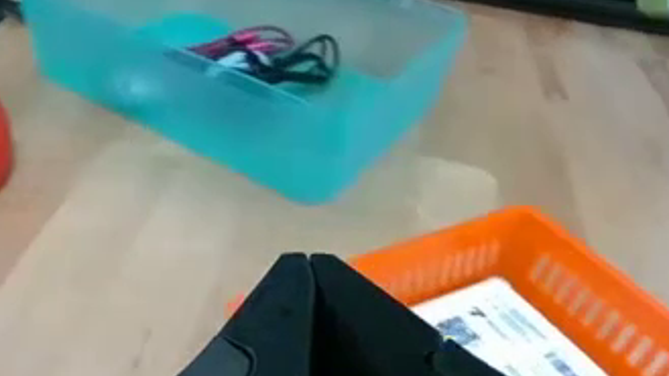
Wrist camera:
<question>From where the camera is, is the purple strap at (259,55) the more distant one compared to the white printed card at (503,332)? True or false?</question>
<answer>true</answer>
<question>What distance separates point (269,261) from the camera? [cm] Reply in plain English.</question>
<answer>It's about 32.9 cm away.</answer>
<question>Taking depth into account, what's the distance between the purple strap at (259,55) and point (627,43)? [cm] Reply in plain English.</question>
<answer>Best guess: 40.5 cm.</answer>
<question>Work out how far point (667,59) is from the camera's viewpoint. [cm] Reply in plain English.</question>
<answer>64.4 cm.</answer>
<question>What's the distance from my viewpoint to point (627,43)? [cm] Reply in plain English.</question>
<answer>Depth: 66.3 cm.</answer>
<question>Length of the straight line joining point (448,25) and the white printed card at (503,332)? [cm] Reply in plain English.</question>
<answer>Just about 25.8 cm.</answer>
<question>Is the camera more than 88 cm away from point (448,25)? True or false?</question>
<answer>false</answer>
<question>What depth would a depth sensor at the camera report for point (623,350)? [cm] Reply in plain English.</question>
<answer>Somewhere near 27.7 cm.</answer>
